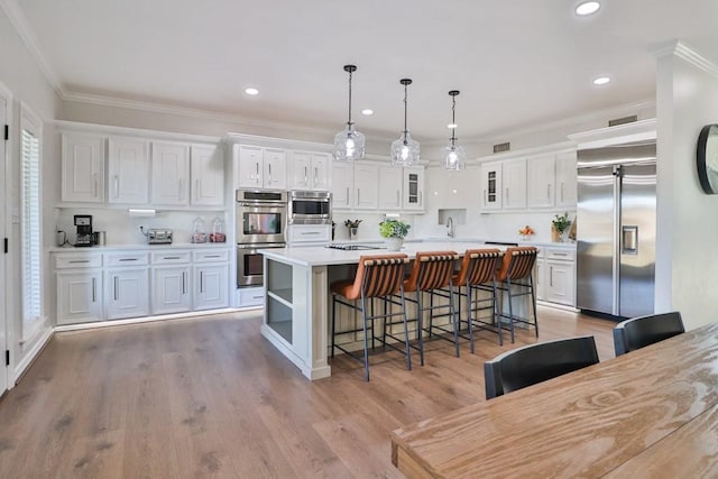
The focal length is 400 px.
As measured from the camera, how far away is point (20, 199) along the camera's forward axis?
10.3 ft

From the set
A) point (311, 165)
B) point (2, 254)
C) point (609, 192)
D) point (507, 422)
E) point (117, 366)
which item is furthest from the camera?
point (311, 165)

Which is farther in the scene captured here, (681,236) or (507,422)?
(681,236)

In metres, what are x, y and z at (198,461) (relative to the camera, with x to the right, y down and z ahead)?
(-0.80, 1.11, 2.00)

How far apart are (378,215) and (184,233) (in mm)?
3175

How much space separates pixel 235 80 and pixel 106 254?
2.45 metres

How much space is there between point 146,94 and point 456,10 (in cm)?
367

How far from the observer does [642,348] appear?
1.47 m

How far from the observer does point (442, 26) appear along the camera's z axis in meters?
3.04

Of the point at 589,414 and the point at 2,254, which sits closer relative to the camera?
the point at 589,414

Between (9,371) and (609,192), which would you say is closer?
(9,371)

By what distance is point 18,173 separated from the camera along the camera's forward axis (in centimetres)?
312

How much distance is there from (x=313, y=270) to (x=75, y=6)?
2.51 meters

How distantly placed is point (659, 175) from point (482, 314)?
83.9 inches

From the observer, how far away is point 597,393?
102 cm

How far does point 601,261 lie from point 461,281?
226 cm

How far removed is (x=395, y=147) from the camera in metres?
4.08

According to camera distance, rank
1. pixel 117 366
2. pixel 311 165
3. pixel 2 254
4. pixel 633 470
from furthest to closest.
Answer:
pixel 311 165, pixel 117 366, pixel 2 254, pixel 633 470

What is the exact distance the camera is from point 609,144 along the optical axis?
187 inches

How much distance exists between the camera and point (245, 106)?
511cm

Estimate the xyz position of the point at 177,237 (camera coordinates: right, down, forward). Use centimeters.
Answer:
(-244, -3, 538)

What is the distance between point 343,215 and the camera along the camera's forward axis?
6.66m

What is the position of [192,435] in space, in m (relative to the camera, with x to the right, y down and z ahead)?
(-0.93, 1.09, 2.23)
